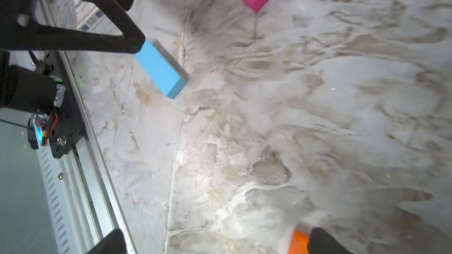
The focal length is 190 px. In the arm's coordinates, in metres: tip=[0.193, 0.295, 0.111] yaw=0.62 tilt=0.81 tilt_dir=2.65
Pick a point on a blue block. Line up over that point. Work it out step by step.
Blue block: at (165, 76)
Spot straight below the gripper: (261, 211)
Error right in the picture ≈ -0.103 m
Error up in the picture ≈ 0.138 m
Picture right, in the arm's axes = (cos(yaw), sin(yaw)) = (cos(0.62), sin(0.62)) = (0.814, 0.581)
Picture up, in the arm's axes = (-sin(yaw), cos(yaw)) = (-0.581, 0.814)
Move = error right × picture right + error up × picture up = -0.103 × (0.814, 0.581) + 0.138 × (-0.581, 0.814) = (-0.164, 0.052) m
New position = tip + move = (0.193, 0.295) + (-0.164, 0.052) = (0.029, 0.347) m
Distance to move = √((-0.164)² + 0.052²) = 0.172 m
Lined up before moving (within 0.02 m)? 0.172 ≥ 0.02, so no
